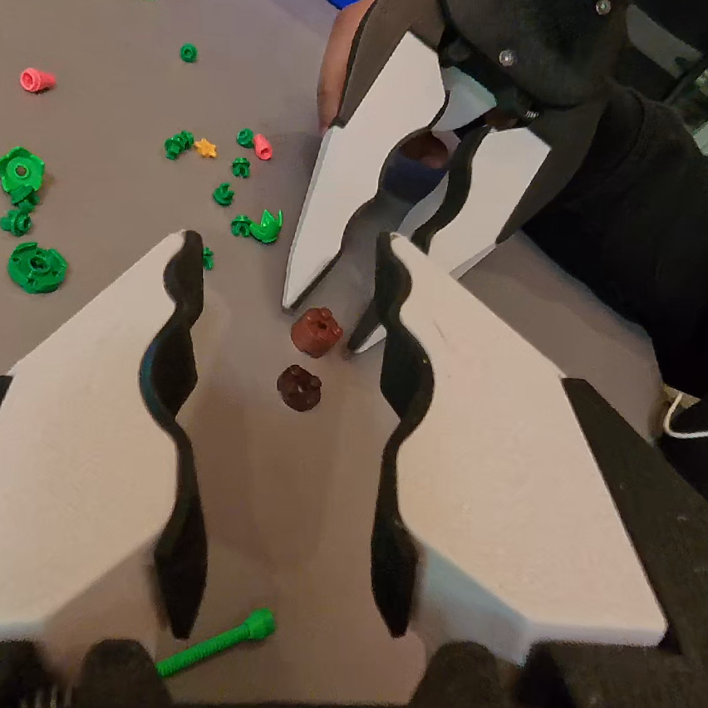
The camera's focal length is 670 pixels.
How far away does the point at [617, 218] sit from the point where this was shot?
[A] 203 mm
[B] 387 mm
B

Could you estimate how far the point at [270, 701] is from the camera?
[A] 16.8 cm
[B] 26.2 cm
A

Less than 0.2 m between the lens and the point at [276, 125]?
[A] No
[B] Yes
A

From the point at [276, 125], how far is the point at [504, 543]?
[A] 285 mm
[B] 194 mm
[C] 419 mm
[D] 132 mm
A

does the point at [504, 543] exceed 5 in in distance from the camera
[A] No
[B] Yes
A

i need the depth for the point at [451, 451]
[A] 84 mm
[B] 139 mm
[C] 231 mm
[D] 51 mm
A

